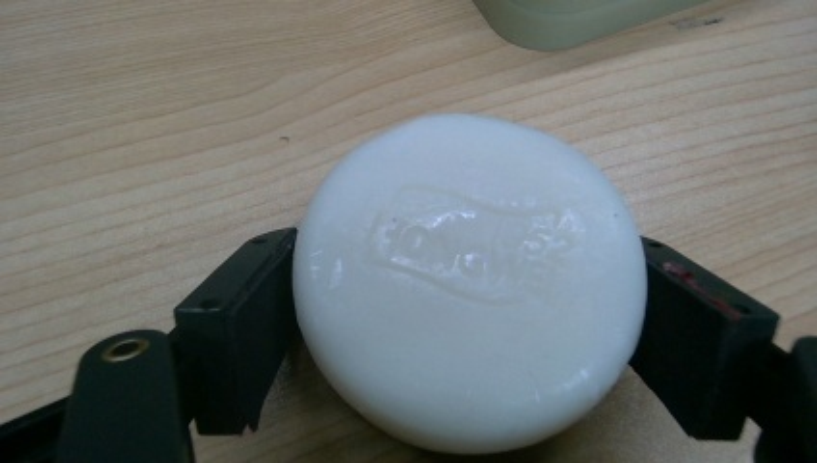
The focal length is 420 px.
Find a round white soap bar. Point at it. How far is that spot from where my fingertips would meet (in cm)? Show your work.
Where the fingertips would meet: pixel (446, 255), depth: about 11.2 cm
Round white soap bar: pixel (469, 272), depth: about 7.0 cm
Ahead = object depth - fingertip depth = 7.0 - 11.2 = -4.2 cm
Right of the fingertips: about 0.0 cm
Down from the fingertips: about 0.0 cm
Straight-line distance = sqrt(ahead^2 + right^2 + down^2) = sqrt((-4.2)^2 + 0.0^2 + 0.0^2) = 4.2 cm
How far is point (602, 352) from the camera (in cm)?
6.6
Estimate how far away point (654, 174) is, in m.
0.120
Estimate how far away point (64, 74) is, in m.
0.141
